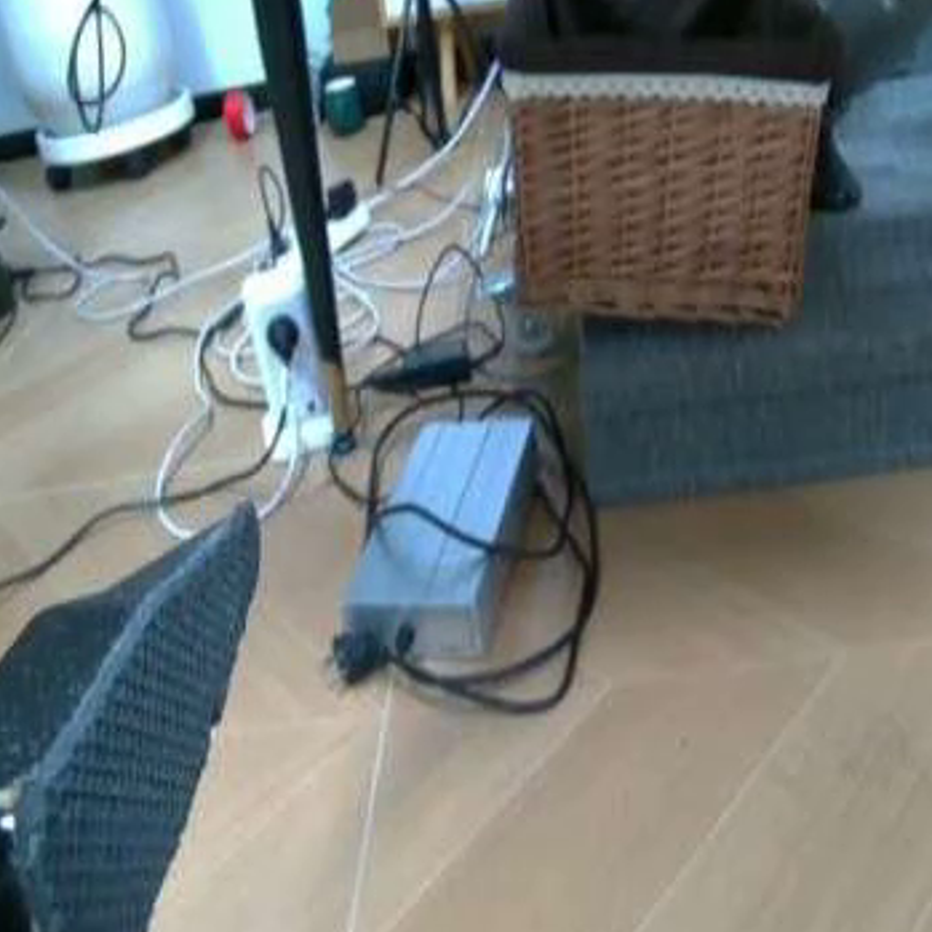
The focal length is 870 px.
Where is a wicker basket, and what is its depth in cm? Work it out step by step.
Pixel: (663, 182)
Edge pixels: (520, 192), (808, 202)
Size in the image = √((808 - 520)² + (202 - 192)²) = 288 px
Real size ≈ 28.4 cm
Distance = focal length × real size / size in the image = 870 × 28.4 / 288 = 85.8 cm
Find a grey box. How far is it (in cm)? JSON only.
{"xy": [420, 578], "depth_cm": 81.8}
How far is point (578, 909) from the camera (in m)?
0.611
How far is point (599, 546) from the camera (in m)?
0.889
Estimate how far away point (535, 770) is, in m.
0.702
